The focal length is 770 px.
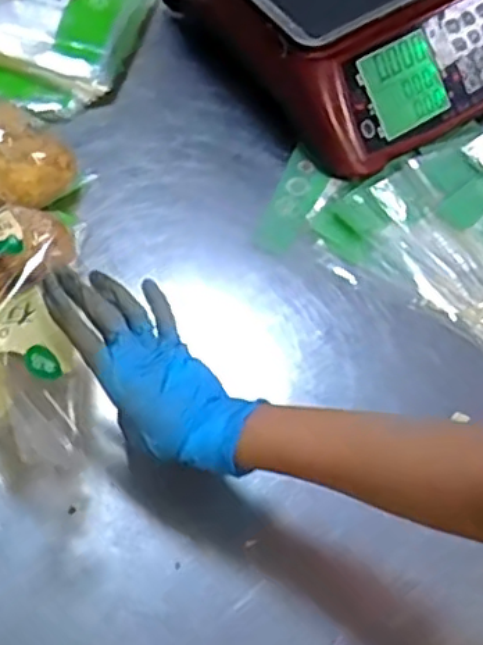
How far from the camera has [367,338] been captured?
69.4 centimetres

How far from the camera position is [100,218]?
2.431 ft

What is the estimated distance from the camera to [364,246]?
2.384 ft

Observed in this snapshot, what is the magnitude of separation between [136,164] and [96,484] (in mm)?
336

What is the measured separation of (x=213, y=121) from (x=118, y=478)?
1.298 ft

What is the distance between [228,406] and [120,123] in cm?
40.5

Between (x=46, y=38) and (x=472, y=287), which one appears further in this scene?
(x=46, y=38)

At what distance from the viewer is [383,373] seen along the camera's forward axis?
0.679m

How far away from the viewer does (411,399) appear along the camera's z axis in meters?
0.670

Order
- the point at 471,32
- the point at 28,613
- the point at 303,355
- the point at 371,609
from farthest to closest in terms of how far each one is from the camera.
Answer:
1. the point at 471,32
2. the point at 303,355
3. the point at 371,609
4. the point at 28,613

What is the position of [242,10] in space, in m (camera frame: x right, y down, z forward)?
(0.000, -0.299, 0.744)

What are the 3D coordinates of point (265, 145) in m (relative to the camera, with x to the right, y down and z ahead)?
(0.024, -0.182, 0.799)

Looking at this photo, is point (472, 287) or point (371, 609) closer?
point (371, 609)

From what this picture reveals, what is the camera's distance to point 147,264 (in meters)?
0.722

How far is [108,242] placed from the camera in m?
0.728

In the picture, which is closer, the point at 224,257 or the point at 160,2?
the point at 224,257

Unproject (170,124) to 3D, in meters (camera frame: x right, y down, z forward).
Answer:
(-0.077, -0.211, 0.825)

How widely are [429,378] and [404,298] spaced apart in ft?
0.253

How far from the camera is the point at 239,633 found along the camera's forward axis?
56.6 centimetres

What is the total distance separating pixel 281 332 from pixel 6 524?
11.16 inches

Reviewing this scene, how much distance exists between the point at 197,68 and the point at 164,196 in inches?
7.12

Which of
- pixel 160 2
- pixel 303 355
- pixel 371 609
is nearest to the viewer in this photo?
pixel 371 609

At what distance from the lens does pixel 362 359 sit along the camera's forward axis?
0.687m
